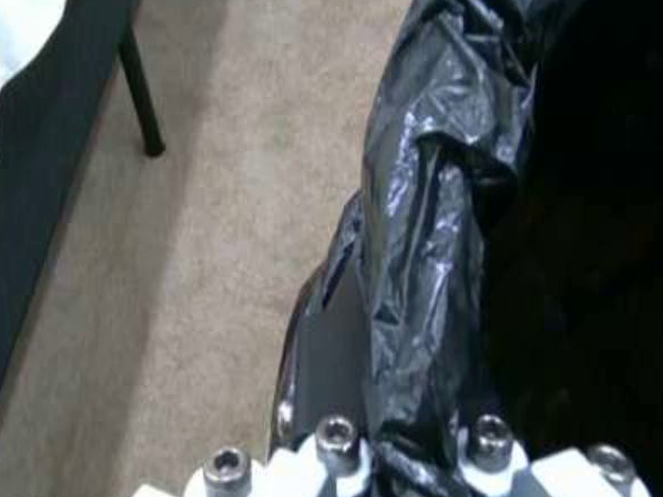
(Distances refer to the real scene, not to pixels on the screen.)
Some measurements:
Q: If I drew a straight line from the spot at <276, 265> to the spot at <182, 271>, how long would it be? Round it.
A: roughly 11 cm
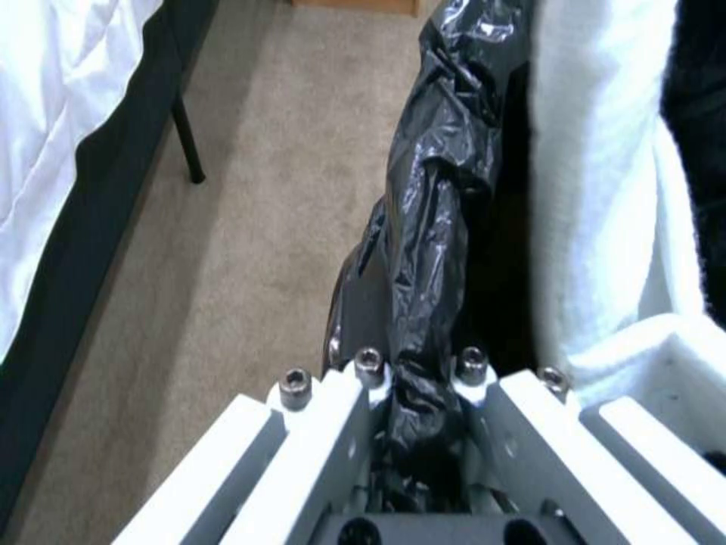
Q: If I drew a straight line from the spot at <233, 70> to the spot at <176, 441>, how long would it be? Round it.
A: roughly 69 cm
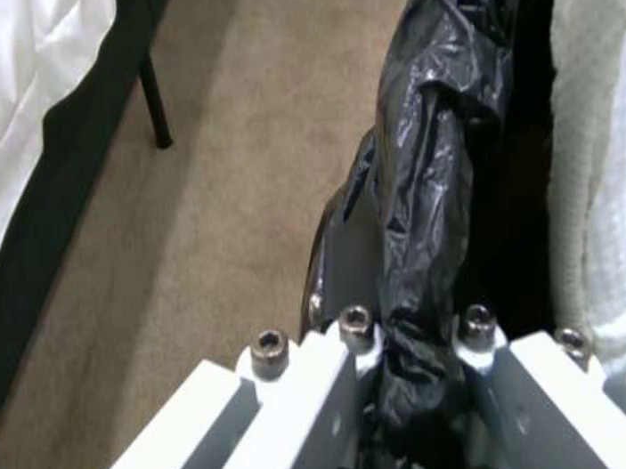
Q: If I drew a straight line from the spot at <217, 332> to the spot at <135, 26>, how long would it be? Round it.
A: roughly 33 cm
